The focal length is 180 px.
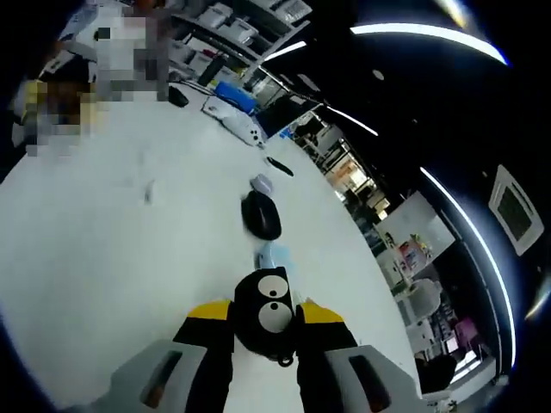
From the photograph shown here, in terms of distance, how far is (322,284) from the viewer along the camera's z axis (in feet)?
0.996

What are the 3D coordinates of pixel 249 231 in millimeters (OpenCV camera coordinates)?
(-28, 21, 259)

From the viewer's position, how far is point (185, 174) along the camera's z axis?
0.780 feet

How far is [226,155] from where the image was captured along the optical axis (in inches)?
14.69

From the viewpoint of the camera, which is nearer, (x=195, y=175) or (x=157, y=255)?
(x=157, y=255)

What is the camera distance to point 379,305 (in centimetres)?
45.1

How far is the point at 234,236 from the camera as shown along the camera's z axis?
23.2cm

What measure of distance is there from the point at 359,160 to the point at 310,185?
548.6cm

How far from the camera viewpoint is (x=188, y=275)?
5.92 inches

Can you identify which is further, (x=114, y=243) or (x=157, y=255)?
(x=157, y=255)

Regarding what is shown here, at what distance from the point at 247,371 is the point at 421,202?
5.503m

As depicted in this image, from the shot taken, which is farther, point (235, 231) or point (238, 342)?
point (235, 231)

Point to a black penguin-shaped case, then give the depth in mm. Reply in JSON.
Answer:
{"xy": [269, 320], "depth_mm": 95}

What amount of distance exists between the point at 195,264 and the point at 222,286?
35mm

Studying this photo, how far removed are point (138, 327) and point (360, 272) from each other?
0.574 m

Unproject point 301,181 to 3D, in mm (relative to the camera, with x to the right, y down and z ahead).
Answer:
(125, -136, 676)

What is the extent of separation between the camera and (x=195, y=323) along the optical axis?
0.239 feet

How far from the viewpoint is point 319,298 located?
268mm
